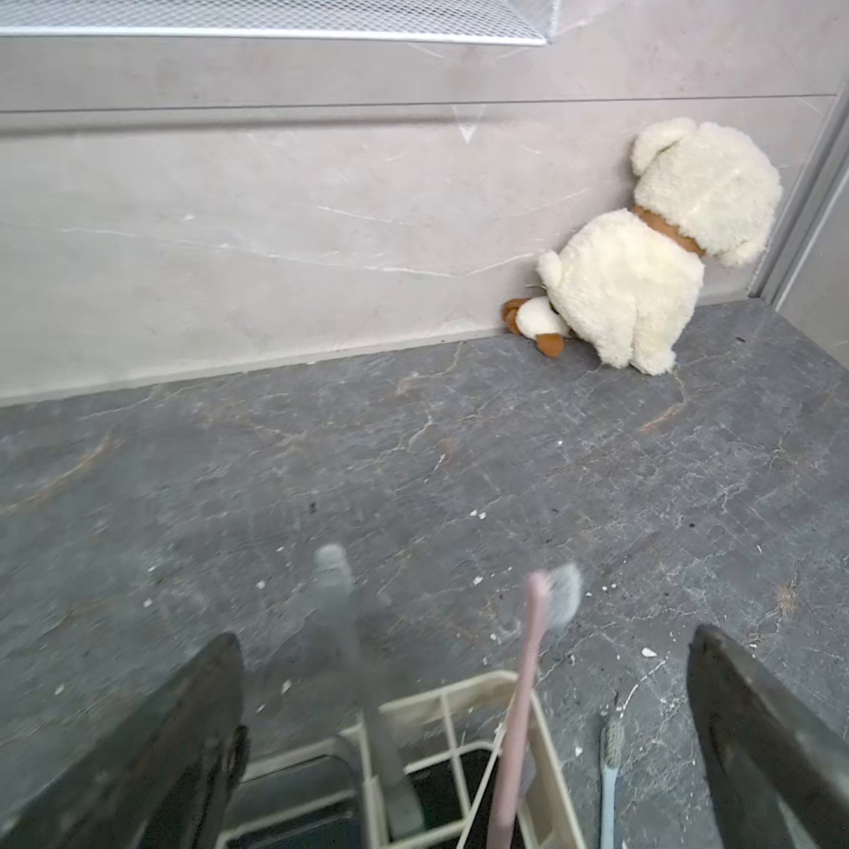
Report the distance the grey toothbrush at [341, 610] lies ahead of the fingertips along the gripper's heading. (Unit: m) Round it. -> Roughly 0.18 m ahead of the tips.
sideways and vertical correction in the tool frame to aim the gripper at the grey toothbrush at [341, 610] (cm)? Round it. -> Move 9 cm to the left and 20 cm down.
